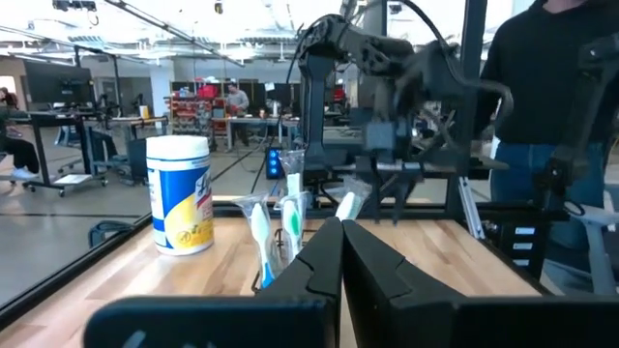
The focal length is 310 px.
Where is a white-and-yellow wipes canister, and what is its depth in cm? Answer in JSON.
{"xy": [177, 153], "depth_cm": 51.2}
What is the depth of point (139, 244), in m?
0.580
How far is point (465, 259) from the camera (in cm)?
54.3
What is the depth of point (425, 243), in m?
0.604
